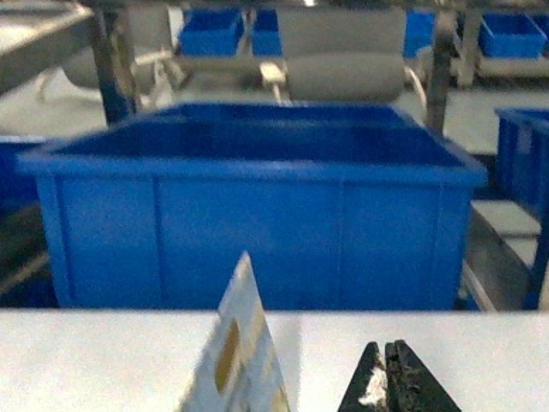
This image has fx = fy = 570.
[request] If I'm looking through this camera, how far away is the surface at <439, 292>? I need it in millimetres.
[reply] about 595 millimetres
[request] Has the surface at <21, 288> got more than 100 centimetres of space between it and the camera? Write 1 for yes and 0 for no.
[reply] 0
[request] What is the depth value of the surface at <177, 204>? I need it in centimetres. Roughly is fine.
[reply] about 59 centimetres
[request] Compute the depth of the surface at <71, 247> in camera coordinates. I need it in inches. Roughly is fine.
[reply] about 24 inches
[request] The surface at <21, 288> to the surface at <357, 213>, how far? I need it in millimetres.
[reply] about 480 millimetres
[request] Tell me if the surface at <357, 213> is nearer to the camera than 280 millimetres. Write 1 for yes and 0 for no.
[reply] 0
